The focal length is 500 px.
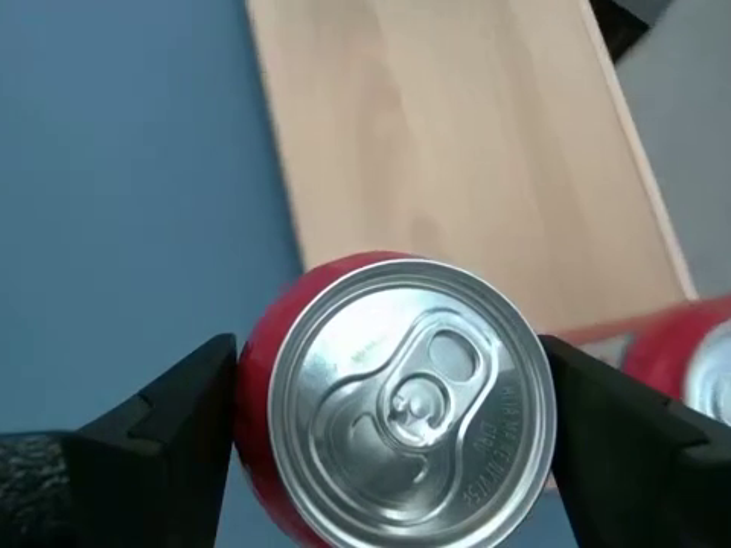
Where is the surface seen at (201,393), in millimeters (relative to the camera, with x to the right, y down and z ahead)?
(-25, 18, 73)

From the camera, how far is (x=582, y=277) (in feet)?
0.87

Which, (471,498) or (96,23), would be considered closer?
(471,498)

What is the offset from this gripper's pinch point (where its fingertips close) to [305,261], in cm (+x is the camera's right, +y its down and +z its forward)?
(-3.6, -2.6, 14.1)

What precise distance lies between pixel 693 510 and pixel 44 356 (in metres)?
0.29

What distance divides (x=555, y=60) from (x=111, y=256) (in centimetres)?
28.3

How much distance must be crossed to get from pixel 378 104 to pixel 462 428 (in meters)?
0.23

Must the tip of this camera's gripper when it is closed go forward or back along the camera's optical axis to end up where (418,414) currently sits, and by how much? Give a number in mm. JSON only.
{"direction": "back", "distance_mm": 27}

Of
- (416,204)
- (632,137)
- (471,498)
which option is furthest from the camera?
(632,137)

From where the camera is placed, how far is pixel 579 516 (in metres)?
0.09

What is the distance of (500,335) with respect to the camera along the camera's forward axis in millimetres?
88

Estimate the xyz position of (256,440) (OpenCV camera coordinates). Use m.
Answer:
(-0.019, 0.029, 0.084)

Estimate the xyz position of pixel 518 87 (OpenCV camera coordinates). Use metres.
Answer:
(0.088, -0.107, 0.287)

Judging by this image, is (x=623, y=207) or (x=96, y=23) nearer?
(x=623, y=207)

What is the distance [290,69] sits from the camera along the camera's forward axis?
0.27 meters

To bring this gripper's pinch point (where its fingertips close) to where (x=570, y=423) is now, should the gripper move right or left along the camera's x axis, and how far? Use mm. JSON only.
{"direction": "right", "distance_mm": 30}

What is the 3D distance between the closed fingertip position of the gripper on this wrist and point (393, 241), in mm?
153

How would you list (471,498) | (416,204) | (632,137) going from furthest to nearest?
(632,137) > (416,204) > (471,498)

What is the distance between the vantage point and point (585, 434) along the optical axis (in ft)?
0.27

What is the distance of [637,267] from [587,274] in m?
0.03

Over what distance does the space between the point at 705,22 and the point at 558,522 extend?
5.659 feet

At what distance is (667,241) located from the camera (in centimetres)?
28.0

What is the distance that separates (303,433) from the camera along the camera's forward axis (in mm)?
80

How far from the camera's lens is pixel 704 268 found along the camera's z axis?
127.7 cm

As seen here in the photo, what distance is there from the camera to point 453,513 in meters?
0.08

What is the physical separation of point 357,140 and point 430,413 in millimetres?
208

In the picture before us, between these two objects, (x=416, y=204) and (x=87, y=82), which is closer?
(x=416, y=204)
